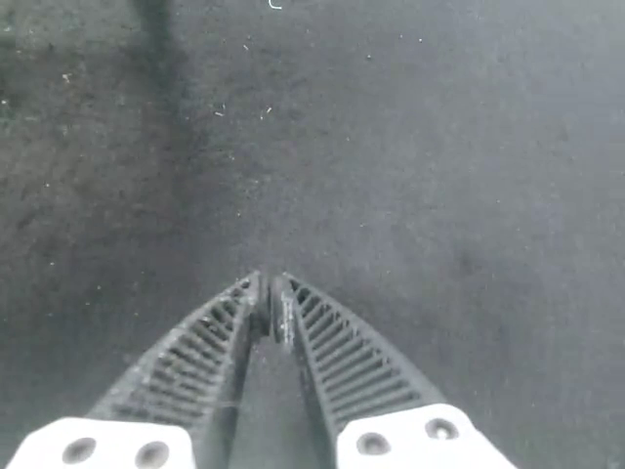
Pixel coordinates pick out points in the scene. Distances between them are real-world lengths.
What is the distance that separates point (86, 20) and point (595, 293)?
0.27 meters

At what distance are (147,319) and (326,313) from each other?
0.271 feet

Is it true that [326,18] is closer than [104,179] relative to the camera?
No

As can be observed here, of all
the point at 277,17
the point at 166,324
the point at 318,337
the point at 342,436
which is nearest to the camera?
the point at 342,436

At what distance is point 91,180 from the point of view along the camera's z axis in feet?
0.58

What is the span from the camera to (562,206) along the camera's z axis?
219 mm

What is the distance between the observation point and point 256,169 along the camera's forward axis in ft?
0.64

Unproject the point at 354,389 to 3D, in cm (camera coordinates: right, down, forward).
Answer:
(1.0, 3.3, 9.0)

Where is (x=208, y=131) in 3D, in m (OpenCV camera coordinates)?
(-0.044, -0.043, 0.197)

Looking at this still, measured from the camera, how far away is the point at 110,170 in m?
0.18

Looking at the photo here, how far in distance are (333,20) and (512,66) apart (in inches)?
4.08

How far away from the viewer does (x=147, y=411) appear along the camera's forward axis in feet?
0.27

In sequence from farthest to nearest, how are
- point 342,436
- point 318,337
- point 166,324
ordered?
point 166,324 → point 318,337 → point 342,436

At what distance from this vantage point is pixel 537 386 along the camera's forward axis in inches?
7.21

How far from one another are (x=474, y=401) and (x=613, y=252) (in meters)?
0.11

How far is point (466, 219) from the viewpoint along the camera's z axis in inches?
8.10

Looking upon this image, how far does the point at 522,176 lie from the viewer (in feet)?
0.73

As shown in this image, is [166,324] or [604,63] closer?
[166,324]

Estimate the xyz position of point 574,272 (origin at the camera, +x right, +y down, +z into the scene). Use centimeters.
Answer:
(12.4, 2.0, 20.7)

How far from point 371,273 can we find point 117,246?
4.02 inches

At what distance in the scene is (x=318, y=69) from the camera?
8.79 inches

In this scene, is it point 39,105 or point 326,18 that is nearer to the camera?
point 39,105

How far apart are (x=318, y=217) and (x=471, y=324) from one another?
78 mm
